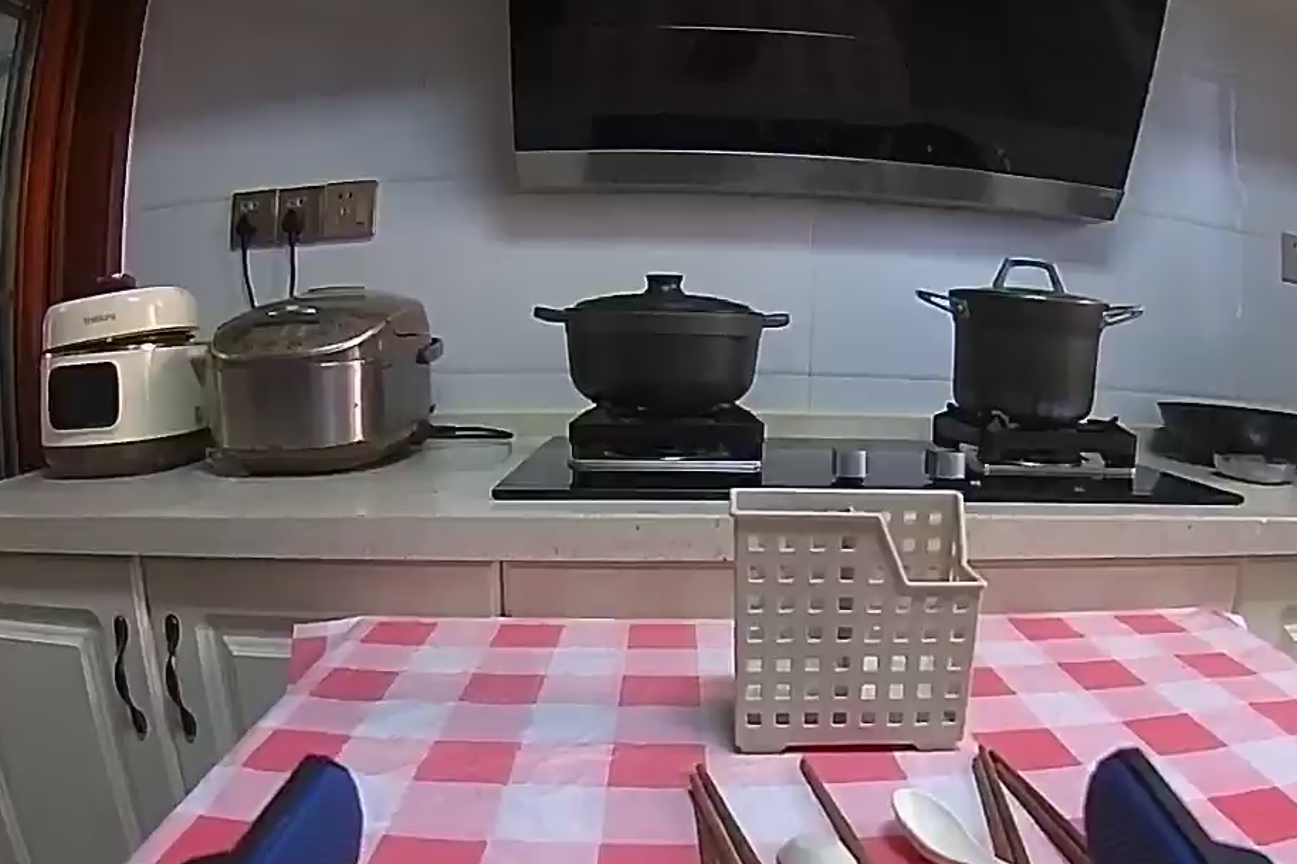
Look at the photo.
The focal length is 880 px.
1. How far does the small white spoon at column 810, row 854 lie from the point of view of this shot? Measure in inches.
About 14.7 in from the camera.
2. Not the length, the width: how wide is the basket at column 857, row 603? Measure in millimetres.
That'd be about 138 mm.
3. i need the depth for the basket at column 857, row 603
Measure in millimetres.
I'd say 491 mm.
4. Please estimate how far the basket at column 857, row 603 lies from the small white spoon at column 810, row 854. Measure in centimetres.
Looks like 16.0 cm.
